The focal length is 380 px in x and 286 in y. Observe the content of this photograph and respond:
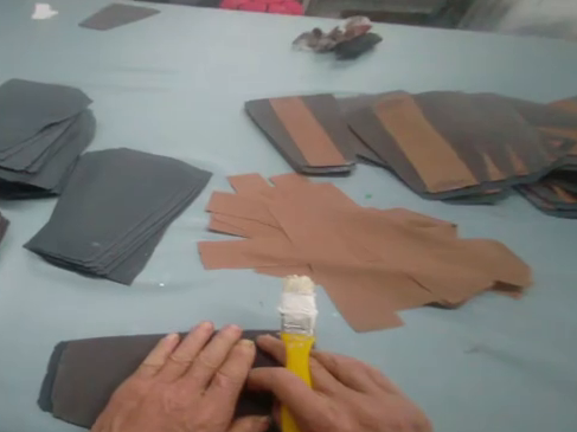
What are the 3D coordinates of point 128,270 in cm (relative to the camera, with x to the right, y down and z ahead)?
(-14.7, 6.9, 33.7)

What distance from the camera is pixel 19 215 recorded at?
1.167 feet

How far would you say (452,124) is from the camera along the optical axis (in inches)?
25.69

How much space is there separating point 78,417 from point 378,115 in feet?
2.053

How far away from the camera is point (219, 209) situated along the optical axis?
1.486 ft

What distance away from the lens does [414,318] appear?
1.342 feet

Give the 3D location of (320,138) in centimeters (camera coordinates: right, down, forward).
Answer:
(3.6, -14.3, 60.2)

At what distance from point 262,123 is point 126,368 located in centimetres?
49.6

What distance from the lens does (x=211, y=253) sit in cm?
39.3

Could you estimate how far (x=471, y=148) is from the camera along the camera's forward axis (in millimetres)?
621

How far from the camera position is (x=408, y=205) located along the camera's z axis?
0.545 meters

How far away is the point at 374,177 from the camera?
572 mm

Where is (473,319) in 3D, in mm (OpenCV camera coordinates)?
(154, 127, 427)

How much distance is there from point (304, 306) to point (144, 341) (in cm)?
13.4

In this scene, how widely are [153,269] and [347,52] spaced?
0.766 meters

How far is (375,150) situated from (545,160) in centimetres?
18.6

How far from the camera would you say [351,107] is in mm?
666

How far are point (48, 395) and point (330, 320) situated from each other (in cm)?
26.1
